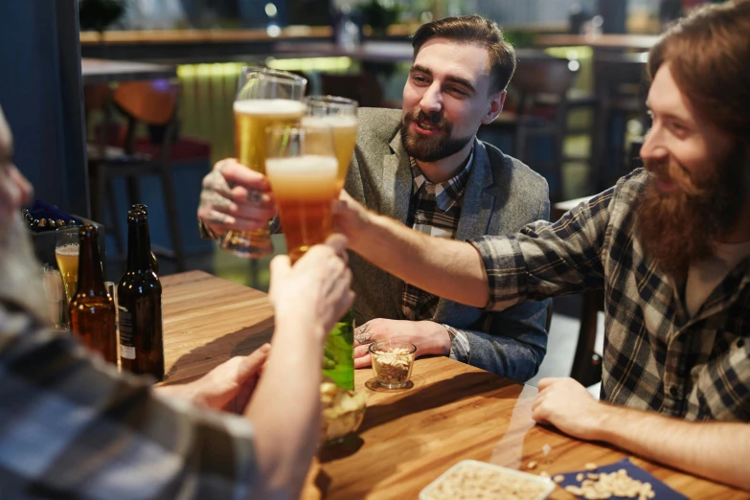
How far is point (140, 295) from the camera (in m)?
1.513
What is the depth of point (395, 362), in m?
1.530
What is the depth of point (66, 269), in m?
1.683
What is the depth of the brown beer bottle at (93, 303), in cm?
149.6
